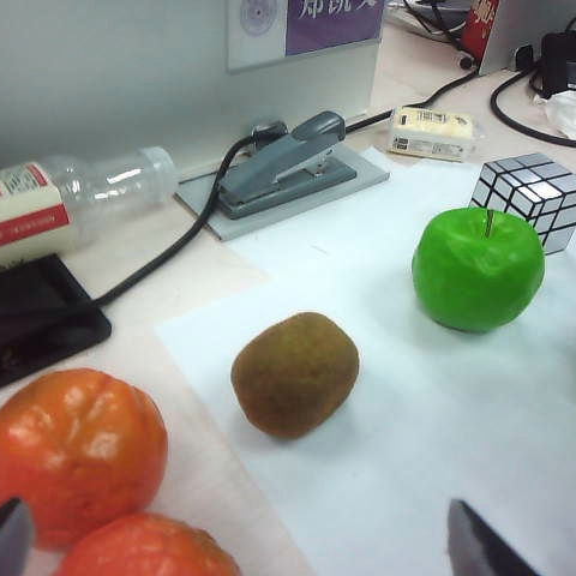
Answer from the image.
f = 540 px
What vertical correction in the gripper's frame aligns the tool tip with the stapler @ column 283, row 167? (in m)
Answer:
Down 0.049 m
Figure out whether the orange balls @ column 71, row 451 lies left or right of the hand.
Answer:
Left
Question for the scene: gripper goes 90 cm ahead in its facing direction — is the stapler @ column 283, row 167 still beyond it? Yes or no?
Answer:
No
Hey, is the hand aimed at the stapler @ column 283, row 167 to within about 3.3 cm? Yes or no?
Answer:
No
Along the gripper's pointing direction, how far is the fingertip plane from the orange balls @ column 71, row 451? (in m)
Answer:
About 0.089 m
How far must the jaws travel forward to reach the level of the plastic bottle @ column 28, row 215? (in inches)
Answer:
About 10.4 in
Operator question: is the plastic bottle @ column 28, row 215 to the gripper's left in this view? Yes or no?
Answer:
Yes
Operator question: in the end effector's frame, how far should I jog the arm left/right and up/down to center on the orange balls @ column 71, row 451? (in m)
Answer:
Left 0.075 m / down 0.078 m
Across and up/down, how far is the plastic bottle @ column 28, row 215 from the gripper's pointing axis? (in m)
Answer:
Left 0.160 m / down 0.049 m
